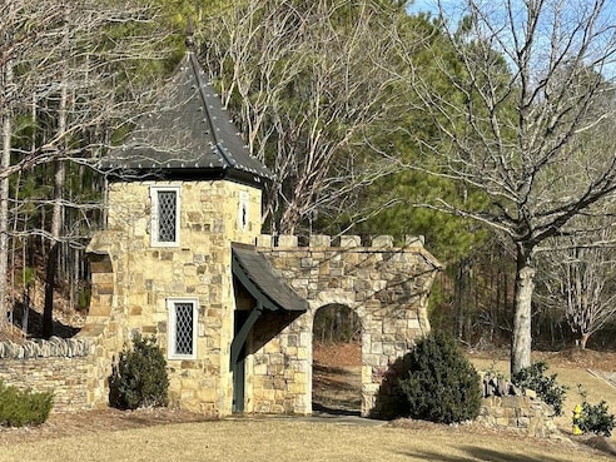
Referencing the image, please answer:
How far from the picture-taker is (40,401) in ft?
64.3

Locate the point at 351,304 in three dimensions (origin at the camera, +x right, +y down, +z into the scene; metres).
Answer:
(0.97, 1.65, 24.92)

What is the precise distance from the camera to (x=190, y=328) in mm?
24402

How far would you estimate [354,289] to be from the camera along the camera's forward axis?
24923 millimetres

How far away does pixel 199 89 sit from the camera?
83.9 ft

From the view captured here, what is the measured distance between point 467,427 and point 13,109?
11648 mm

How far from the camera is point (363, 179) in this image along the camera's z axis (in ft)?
96.8

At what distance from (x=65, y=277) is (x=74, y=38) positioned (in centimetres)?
1885

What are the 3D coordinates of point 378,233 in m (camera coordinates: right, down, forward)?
(1.96, 0.07, 30.88)

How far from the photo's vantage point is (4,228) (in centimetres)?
2558

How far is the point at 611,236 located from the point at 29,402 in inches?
1152

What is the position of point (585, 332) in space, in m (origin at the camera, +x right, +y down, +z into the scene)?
(11.16, 4.08, 44.87)

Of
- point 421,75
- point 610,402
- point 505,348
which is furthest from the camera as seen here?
point 505,348

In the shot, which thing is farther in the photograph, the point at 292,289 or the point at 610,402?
the point at 610,402

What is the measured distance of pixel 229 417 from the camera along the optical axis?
2412 cm

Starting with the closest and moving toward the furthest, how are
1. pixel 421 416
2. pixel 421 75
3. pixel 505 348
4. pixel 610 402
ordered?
1. pixel 421 416
2. pixel 421 75
3. pixel 610 402
4. pixel 505 348

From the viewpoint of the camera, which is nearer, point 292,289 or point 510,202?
point 292,289

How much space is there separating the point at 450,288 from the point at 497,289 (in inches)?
119

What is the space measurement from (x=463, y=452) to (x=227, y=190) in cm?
814

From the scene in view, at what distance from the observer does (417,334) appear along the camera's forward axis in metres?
24.5

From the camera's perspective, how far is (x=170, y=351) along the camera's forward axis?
2442 cm

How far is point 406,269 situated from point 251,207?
3958 mm

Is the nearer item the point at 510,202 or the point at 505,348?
the point at 510,202
